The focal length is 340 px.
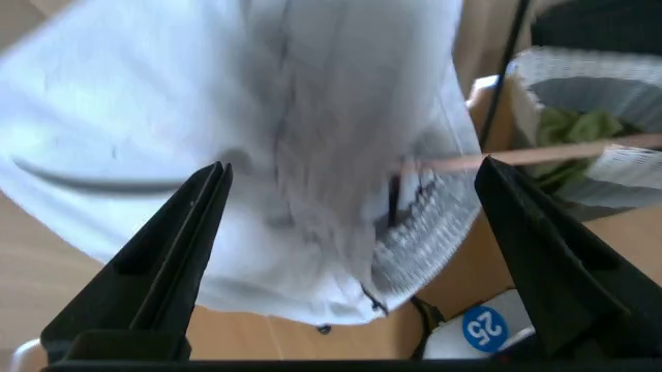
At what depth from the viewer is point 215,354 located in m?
1.085

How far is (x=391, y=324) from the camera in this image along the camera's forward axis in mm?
1024

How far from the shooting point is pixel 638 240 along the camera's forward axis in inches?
37.35

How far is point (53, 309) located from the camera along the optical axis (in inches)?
38.93

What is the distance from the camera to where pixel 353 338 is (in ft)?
3.377

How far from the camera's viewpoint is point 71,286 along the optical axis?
3.096 feet

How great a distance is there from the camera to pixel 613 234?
96.3 cm

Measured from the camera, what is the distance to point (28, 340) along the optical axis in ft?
3.541
